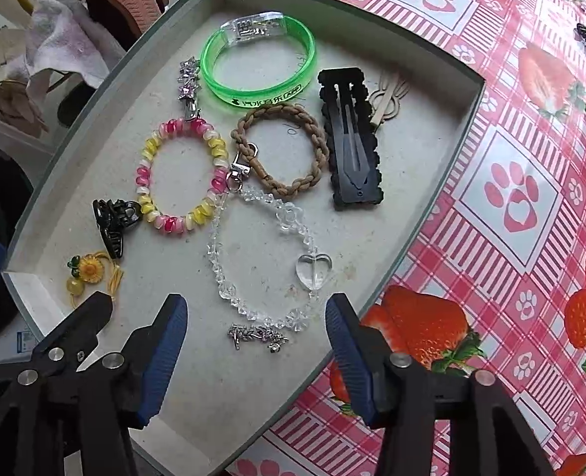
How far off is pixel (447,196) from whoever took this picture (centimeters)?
It's 16.5 cm away.

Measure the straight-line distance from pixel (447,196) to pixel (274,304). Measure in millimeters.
They're about 119 mm apart.

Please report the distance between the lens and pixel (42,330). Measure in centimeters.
I'd say 15.3 cm.

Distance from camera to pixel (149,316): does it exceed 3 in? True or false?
True

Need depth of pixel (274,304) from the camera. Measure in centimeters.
16.5 cm or so.

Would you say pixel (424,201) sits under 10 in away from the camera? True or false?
True

